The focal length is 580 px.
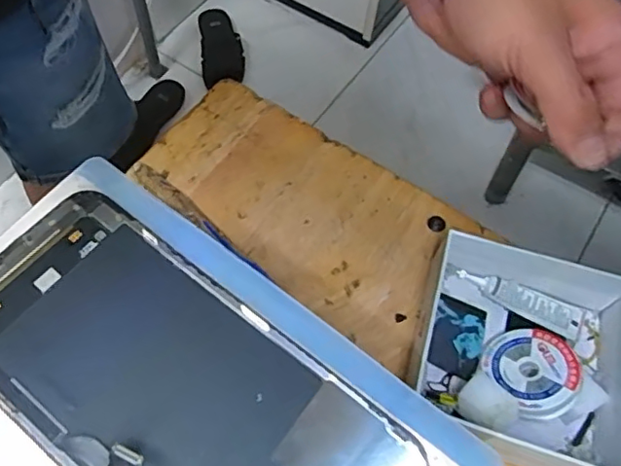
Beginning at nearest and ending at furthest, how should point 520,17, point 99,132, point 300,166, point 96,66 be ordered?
point 520,17
point 300,166
point 96,66
point 99,132

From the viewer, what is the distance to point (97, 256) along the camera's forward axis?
8.23 inches

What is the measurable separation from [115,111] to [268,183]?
403 millimetres

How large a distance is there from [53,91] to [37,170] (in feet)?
0.453

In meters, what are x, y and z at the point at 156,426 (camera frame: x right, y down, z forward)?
(-0.049, 0.061, 0.185)

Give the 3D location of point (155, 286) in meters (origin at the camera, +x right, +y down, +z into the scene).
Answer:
(-0.056, 0.019, 0.207)

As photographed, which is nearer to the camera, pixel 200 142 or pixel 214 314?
pixel 214 314

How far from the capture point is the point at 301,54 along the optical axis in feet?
4.687

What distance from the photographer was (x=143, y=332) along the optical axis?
200 mm

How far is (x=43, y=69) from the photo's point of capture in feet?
1.852

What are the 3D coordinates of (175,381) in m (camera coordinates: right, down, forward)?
(-0.045, 0.049, 0.193)

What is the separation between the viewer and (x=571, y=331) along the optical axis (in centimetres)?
34.7

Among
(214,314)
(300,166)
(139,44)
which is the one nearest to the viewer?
(214,314)

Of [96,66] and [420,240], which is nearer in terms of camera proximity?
[420,240]

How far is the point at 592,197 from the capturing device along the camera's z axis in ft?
4.053

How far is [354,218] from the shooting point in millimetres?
378

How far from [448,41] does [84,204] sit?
20.0 centimetres

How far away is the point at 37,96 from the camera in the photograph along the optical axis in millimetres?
584

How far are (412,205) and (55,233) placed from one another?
23.6 centimetres

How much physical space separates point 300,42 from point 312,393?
134.6 cm

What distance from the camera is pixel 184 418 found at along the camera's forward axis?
18.7 centimetres

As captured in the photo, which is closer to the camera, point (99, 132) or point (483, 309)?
point (483, 309)

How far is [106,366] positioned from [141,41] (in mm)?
1200
